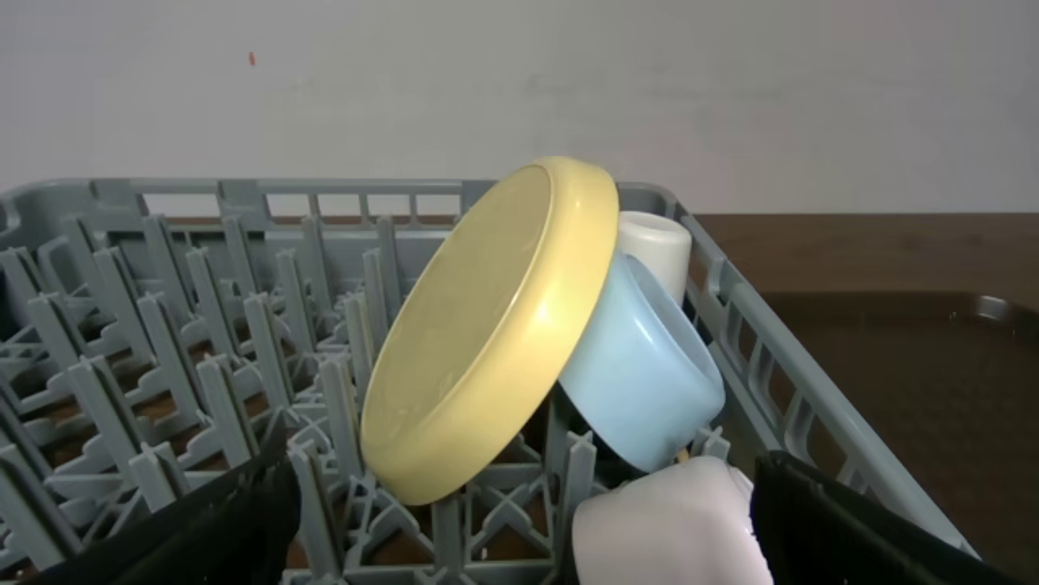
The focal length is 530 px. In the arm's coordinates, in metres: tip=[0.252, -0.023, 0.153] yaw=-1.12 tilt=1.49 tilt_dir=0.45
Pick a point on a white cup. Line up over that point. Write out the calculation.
White cup: pixel (674, 528)
Spot straight below the gripper: below the image
Offset right in the image ≈ 0.048 m
Offset up in the image ≈ 0.032 m
Image right, in the arm's axes = (cos(yaw), sin(yaw)) = (cos(-1.12), sin(-1.12)) = (0.436, -0.900)
Image up, in the arm's axes = (-sin(yaw), cos(yaw)) = (0.900, 0.436)
Move = offset right · image right + offset up · image up = 0.048 · (0.436, -0.900) + 0.032 · (0.900, 0.436) = (0.050, -0.029) m
New position = tip + move = (0.252, -0.023) + (0.050, -0.029) = (0.302, -0.052) m
Distance to move = √(0.050² + (-0.029)²) = 0.058 m
Lined up to begin with (within 0.02 m)? 0.058 ≥ 0.02, so no
